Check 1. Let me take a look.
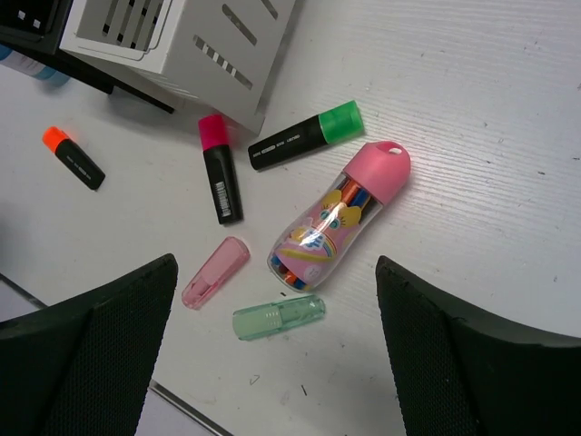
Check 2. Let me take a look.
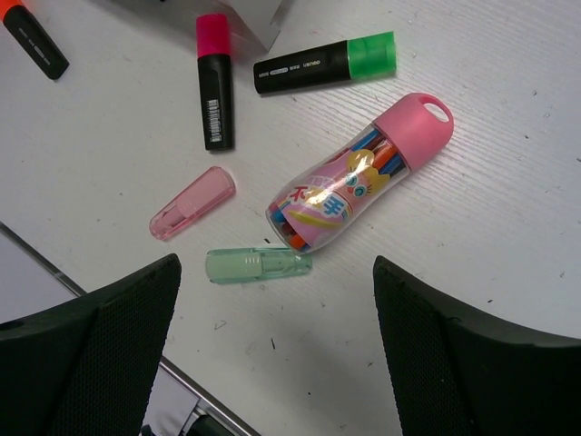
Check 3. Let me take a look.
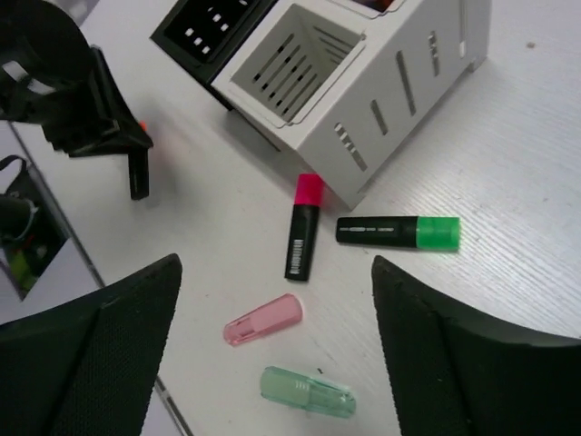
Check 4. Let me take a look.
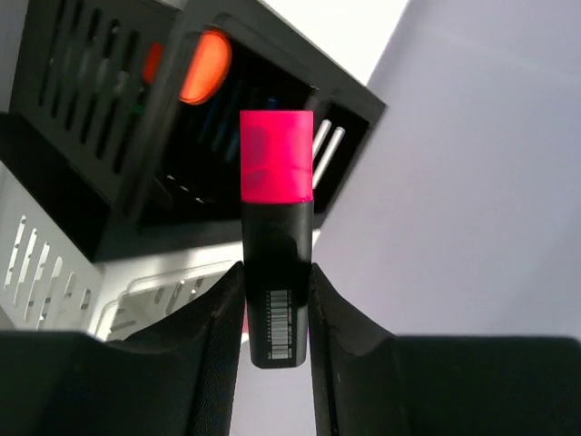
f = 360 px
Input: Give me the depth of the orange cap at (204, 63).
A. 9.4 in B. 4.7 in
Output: B
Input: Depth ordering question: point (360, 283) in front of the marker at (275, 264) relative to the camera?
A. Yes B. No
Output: B
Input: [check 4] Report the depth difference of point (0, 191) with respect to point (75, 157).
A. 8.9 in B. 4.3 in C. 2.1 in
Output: C
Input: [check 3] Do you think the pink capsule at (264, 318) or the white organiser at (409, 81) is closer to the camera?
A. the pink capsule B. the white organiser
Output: B
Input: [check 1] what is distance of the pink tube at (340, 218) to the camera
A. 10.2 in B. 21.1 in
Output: A
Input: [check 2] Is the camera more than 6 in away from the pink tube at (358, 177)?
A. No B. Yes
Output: B
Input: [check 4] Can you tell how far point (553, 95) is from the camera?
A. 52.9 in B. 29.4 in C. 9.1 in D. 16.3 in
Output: D
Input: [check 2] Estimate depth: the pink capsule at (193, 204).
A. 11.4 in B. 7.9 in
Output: A
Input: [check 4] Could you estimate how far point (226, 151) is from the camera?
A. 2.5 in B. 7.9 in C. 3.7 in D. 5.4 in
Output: B
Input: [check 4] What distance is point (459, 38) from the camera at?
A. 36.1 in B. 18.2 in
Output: B
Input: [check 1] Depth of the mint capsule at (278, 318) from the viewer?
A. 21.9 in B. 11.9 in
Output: B
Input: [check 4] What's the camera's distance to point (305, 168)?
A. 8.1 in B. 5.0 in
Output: B
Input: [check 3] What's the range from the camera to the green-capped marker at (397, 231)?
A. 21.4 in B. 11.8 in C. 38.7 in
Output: B
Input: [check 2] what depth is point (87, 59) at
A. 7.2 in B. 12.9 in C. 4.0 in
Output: B
